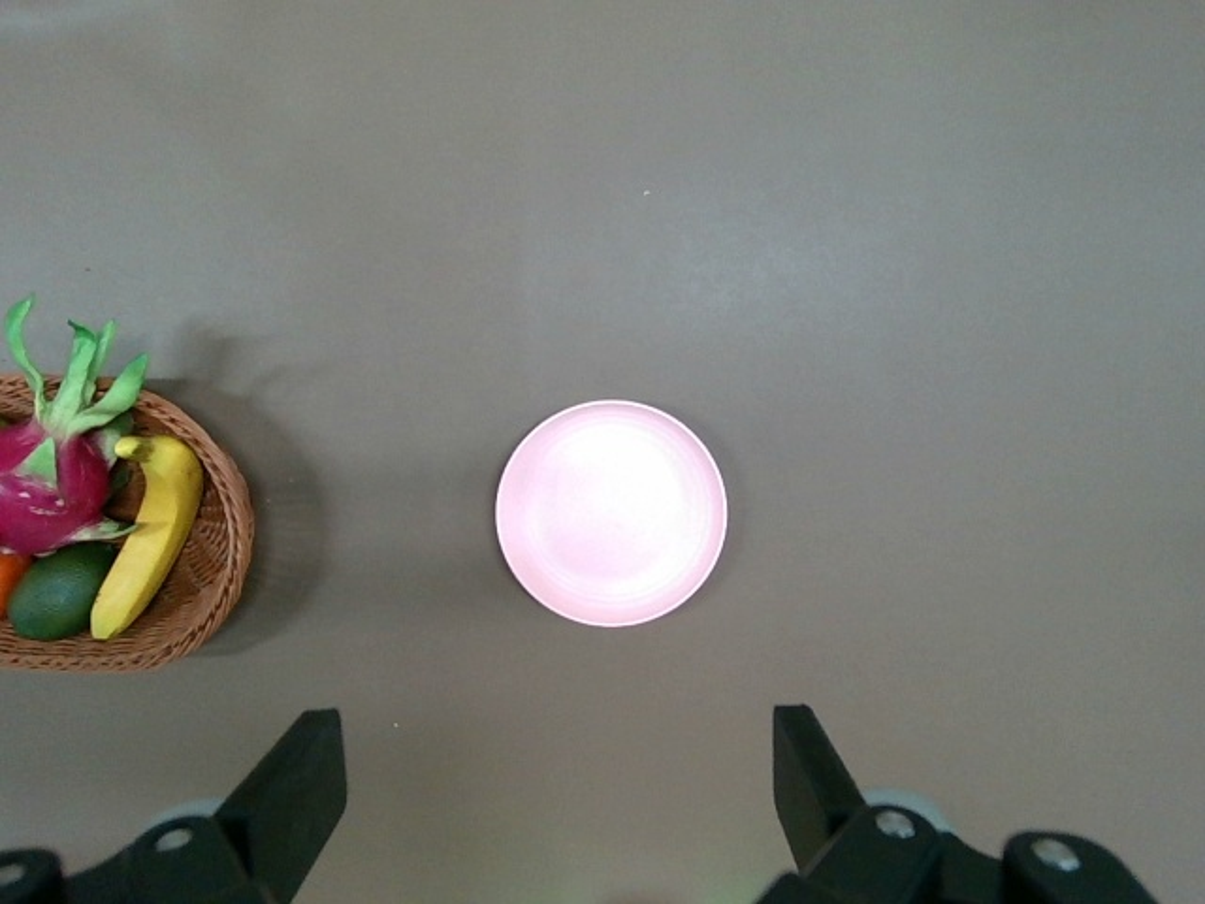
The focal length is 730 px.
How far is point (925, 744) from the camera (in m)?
0.67
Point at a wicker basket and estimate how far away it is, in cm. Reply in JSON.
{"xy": [198, 594], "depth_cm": 64.2}
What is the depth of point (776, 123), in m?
0.60
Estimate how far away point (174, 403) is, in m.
0.63
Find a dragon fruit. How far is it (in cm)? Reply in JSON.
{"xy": [57, 456], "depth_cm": 54.0}
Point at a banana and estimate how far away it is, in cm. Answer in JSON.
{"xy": [170, 507], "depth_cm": 59.3}
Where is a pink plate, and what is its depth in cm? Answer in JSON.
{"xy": [612, 507], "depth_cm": 63.1}
